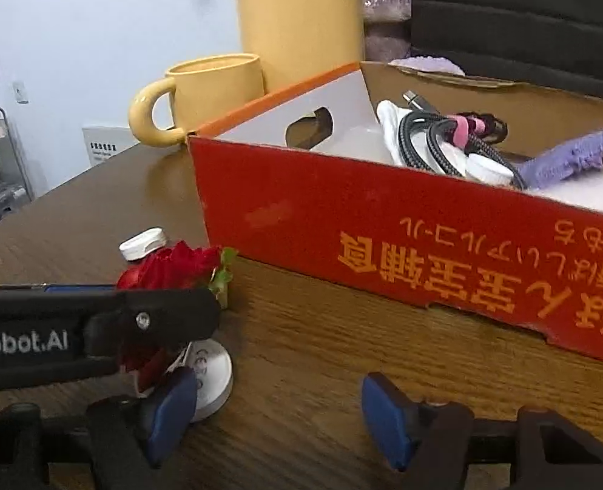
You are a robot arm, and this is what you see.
front-most of the point at column 92, row 22, the point at column 43, row 280: The point at column 43, row 280
nearer of the point at column 375, row 356 and the point at column 128, row 457: The point at column 128, row 457
lens-to-point at column 72, row 77 distance: 111 cm
